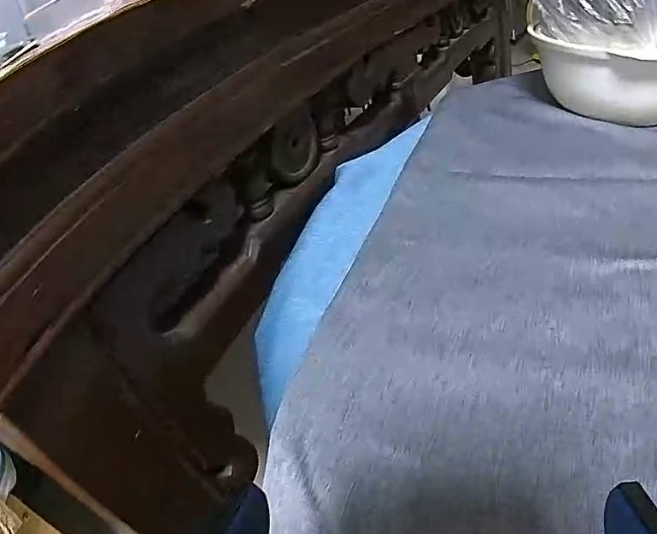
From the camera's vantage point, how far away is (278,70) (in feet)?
1.145

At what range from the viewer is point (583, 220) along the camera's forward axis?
0.321 metres

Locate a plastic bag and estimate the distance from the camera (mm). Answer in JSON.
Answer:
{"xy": [610, 9], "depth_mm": 362}

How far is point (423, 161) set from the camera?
1.408 feet

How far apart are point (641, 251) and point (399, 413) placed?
0.184 metres

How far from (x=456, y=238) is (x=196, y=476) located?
9.03 inches

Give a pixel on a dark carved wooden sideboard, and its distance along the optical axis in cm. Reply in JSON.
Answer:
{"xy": [135, 149], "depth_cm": 25.8}

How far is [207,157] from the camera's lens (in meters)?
0.303

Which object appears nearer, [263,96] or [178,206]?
[178,206]

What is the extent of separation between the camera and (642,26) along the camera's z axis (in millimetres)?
354

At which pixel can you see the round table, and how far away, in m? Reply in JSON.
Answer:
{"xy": [605, 320], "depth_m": 0.249}

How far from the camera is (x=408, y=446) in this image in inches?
8.79

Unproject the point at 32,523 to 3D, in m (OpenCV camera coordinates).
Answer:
(-0.472, 0.354, 0.638)

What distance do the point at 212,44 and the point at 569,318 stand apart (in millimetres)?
258

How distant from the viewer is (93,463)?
0.245m

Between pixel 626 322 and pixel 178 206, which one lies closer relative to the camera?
pixel 626 322

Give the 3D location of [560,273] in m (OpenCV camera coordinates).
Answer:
(0.134, 0.002, 0.285)

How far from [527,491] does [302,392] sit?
4.85 inches

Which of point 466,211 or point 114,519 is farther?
point 466,211

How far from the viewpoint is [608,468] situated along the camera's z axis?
185mm
